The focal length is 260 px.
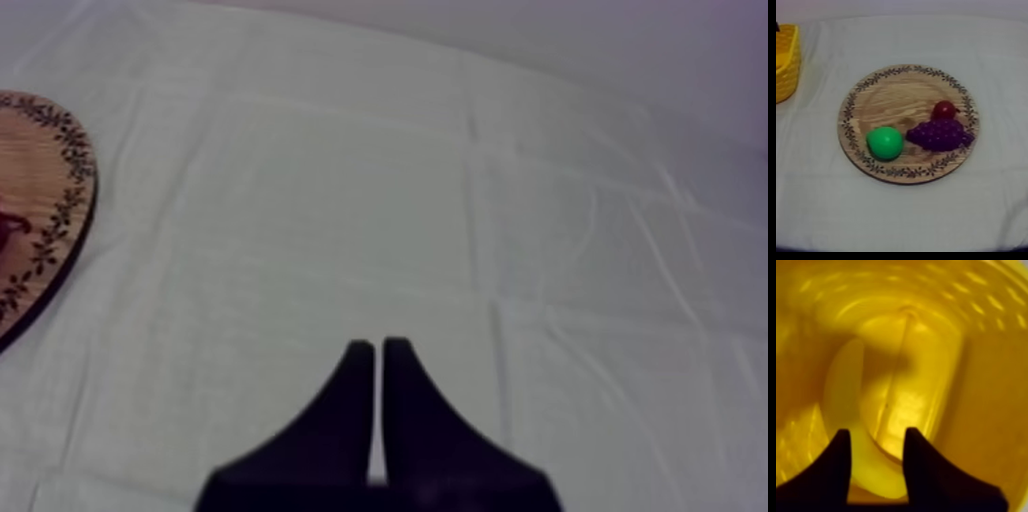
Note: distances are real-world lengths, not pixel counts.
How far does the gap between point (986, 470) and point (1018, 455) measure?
0.033 m

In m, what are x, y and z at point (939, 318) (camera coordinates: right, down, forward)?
(0.034, -0.060, 0.224)

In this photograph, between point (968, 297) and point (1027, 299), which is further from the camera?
point (968, 297)

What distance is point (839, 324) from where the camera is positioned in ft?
0.684

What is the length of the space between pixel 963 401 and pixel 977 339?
0.189 ft

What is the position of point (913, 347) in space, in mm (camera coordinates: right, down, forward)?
(10, -34, 229)

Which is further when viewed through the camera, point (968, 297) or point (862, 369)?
point (862, 369)

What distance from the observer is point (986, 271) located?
5.86 inches

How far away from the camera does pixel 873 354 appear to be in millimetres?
225

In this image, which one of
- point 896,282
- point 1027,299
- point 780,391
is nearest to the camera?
point 1027,299

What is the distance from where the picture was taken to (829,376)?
0.717 feet

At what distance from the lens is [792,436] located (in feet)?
0.674

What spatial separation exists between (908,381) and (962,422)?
0.061m

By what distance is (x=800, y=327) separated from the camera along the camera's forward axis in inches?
6.93

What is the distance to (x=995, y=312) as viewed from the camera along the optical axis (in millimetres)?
183

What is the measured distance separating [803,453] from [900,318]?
149 mm

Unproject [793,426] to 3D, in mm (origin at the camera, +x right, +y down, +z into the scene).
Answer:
(-92, 35, 205)

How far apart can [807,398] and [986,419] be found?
0.150 meters

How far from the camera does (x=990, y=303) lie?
0.586 ft

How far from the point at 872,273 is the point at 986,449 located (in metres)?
0.161

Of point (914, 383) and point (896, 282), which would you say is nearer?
point (896, 282)

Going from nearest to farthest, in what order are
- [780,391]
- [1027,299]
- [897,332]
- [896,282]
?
[1027,299] → [780,391] → [896,282] → [897,332]

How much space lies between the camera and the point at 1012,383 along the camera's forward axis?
180 millimetres
